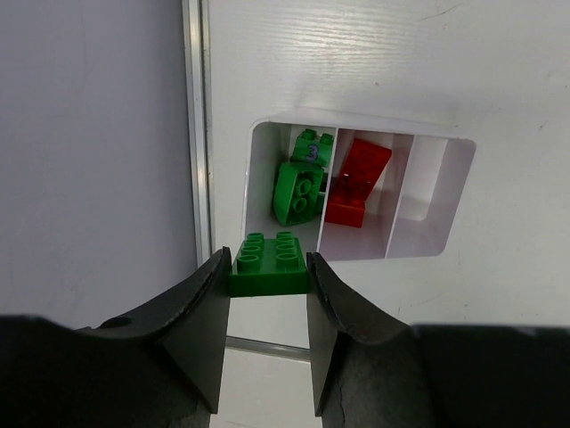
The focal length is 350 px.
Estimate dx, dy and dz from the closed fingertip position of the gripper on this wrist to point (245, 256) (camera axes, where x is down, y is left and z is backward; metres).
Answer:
(0.000, 0.011, -0.001)

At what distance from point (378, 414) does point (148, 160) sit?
0.305m

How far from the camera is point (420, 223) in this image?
329 mm

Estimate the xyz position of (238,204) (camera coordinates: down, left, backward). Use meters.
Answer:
(-0.012, 0.047, -0.364)

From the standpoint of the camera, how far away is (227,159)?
348mm

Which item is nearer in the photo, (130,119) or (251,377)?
(130,119)

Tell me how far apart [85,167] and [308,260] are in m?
0.187

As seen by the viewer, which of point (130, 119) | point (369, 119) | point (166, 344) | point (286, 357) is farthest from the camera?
point (286, 357)

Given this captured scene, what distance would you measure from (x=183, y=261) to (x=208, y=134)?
0.149 meters

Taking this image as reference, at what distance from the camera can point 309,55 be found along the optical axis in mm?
301

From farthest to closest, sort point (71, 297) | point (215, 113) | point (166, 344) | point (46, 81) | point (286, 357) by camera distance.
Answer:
point (286, 357) → point (215, 113) → point (71, 297) → point (46, 81) → point (166, 344)

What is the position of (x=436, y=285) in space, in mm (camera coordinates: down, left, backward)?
(72, -158, -358)

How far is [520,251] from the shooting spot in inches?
12.96

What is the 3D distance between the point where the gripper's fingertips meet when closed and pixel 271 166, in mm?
126

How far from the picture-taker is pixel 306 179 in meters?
0.279

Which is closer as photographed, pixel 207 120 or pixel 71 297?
pixel 71 297

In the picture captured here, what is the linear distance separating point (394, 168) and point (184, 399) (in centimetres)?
25.5

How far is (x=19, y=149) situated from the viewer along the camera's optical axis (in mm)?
191

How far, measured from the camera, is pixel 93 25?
9.21 inches

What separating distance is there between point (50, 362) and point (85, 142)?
237mm

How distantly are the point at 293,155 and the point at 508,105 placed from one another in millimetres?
184

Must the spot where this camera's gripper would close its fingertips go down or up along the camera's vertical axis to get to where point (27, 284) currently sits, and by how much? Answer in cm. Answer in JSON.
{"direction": "down", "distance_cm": 2.3}

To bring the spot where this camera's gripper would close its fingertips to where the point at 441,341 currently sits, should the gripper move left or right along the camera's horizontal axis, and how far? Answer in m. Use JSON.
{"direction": "right", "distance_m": 0.021}

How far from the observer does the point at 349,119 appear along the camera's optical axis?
0.996 feet

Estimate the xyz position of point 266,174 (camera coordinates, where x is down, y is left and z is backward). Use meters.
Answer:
(-0.030, 0.012, -0.253)

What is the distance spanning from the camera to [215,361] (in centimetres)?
11.2

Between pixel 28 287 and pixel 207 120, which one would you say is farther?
pixel 207 120
